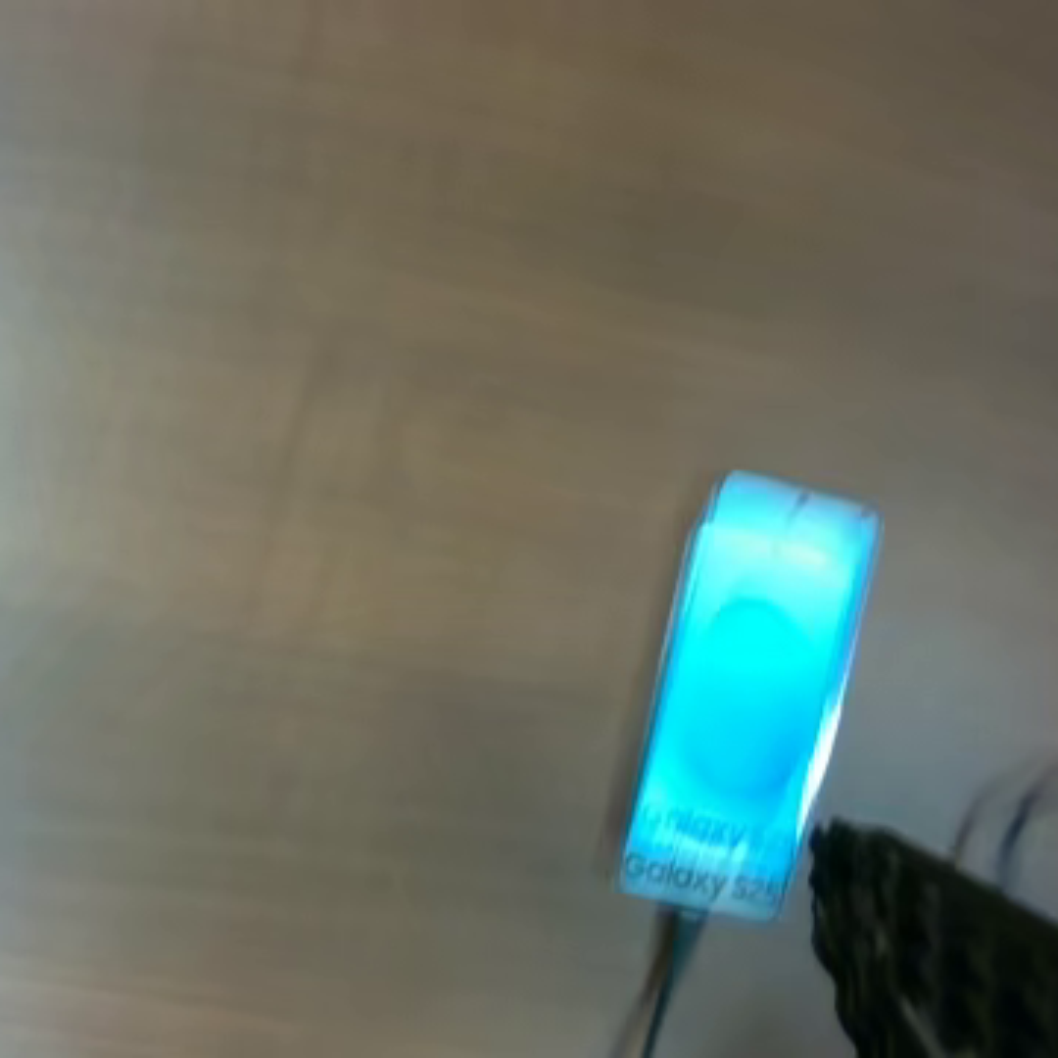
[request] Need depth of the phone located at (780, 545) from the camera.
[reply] 14.1 in.
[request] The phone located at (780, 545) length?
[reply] 6.5 in.
